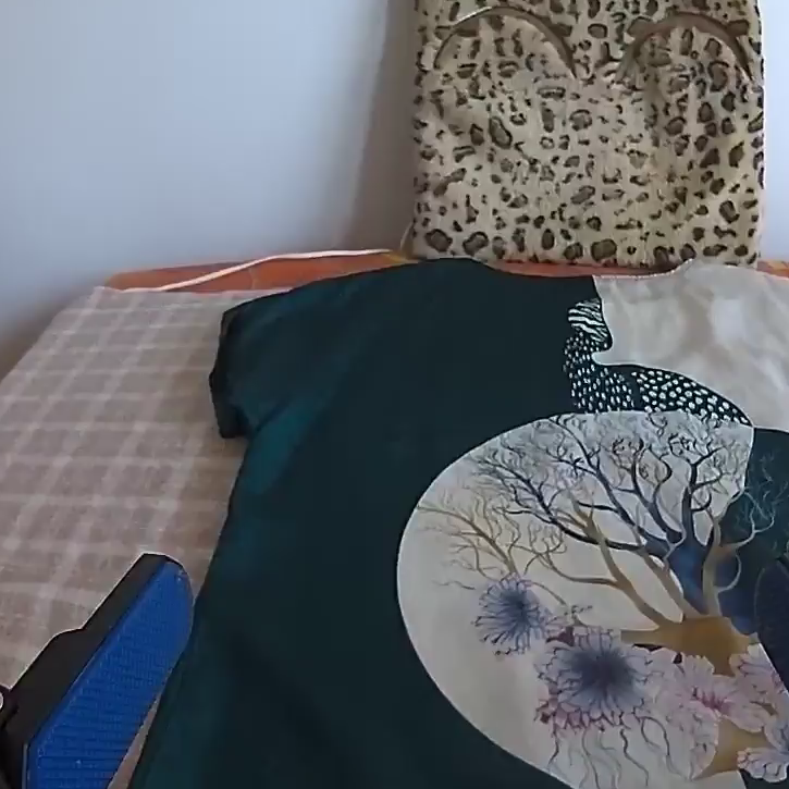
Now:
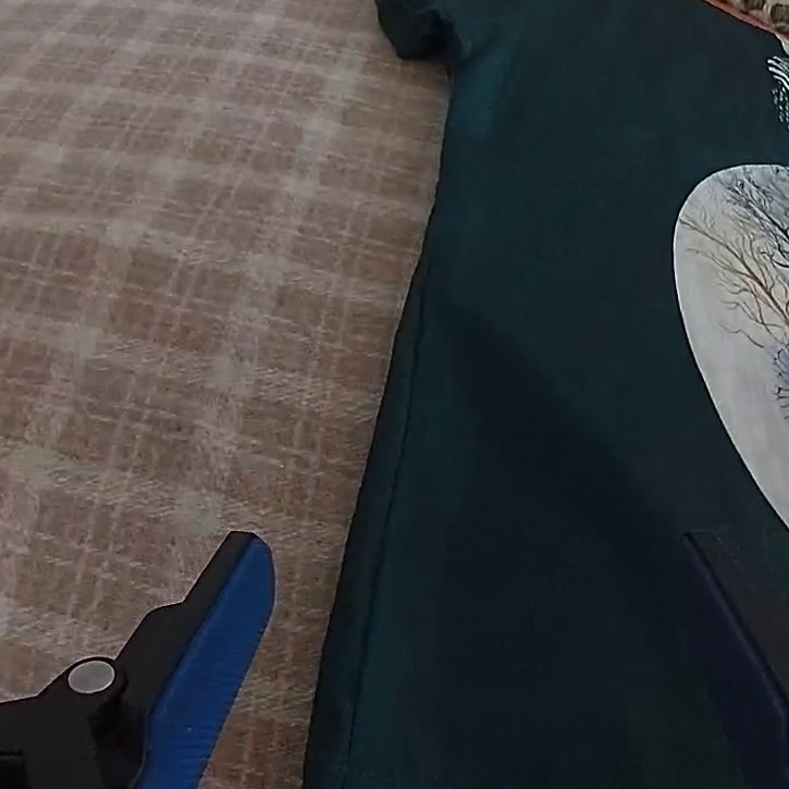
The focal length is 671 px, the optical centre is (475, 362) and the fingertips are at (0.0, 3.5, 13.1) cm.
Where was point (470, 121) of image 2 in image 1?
[253, 479]
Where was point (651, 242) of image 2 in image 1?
[386, 533]
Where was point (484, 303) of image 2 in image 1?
[243, 615]
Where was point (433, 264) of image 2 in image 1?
[208, 593]
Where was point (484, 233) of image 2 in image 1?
[250, 564]
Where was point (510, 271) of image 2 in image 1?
[263, 584]
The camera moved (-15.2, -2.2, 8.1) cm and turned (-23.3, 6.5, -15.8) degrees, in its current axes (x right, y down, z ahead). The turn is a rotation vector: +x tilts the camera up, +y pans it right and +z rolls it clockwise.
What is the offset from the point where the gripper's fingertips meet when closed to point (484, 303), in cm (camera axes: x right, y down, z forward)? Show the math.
Same point in image 1: (243, 615)
Lens distortion: too large to triangulate
Depth by eye ≈ 19.5 cm
Right of the camera = (x - centre x) × depth / focal length = (484 - 475) × 19.5 / 671 = 0.3 cm
Down from the camera = (y - centre y) × depth / focal length = (303 - 362) × 19.5 / 671 = -1.7 cm
Offset = (right, down, depth) - fingertips = (0.3, -1.7, 19.5) - (0.0, 3.5, 13.1) = (0.3, -5.2, 6.4) cm
If I closed now, would that point be between the fingertips? no
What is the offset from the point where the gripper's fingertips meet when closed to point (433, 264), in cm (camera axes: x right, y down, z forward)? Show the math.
Same point in image 1: (208, 593)
Lens distortion: too large to triangulate
Depth by eye ≈ 19.6 cm
Right of the camera = (x - centre x) × depth / focal length = (433 - 475) × 19.6 / 671 = -1.2 cm
Down from the camera = (y - centre y) × depth / focal length = (264 - 362) × 19.6 / 671 = -2.9 cm
Offset = (right, down, depth) - fingertips = (-1.2, -2.9, 19.6) - (0.0, 3.5, 13.1) = (-1.2, -6.4, 6.5) cm
If I closed now, would that point be between the fingertips? no
